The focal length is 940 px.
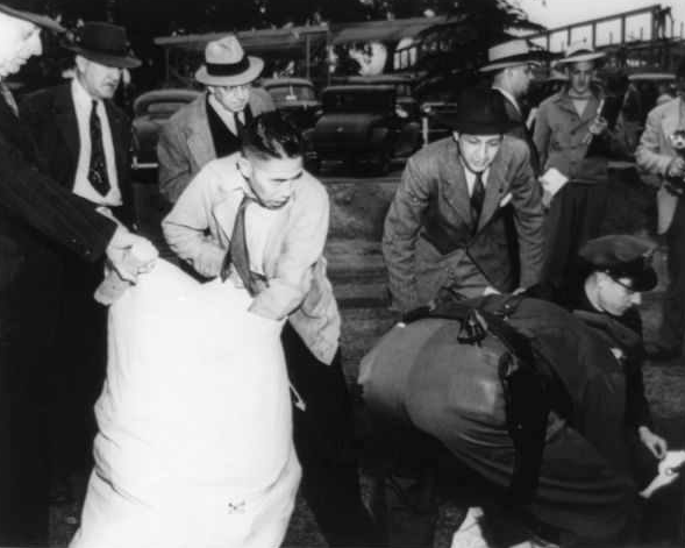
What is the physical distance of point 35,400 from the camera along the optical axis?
89.4 inches

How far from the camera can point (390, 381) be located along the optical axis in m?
2.03

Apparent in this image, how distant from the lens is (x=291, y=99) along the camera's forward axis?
1097 cm

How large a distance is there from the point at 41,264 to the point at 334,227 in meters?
4.92

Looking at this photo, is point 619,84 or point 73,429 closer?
point 73,429

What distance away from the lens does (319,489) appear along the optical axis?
2.77 meters

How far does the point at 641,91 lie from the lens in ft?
27.8

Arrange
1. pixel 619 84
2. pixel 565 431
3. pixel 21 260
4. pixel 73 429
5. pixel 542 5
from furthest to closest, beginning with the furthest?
pixel 619 84, pixel 542 5, pixel 73 429, pixel 21 260, pixel 565 431

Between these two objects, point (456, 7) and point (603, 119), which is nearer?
point (603, 119)

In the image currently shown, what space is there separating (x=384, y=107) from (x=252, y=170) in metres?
8.48

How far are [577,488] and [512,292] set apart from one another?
110 cm

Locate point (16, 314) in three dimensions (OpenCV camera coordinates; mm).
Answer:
(-791, 99, 2270)

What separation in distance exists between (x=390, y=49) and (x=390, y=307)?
9.17 metres

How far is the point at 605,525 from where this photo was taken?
1974 mm

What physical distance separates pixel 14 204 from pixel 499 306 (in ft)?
3.70

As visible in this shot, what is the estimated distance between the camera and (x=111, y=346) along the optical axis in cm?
213

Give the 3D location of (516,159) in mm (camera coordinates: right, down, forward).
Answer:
(531, -347, 2846)

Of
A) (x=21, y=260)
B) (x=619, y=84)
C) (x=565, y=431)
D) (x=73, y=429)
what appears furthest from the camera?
(x=619, y=84)

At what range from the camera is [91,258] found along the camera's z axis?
2.22 metres

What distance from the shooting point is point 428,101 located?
30.9 feet

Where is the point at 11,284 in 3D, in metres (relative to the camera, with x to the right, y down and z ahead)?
(-0.80, 0.03, 2.25)

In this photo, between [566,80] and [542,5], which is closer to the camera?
[542,5]

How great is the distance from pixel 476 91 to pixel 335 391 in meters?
0.98
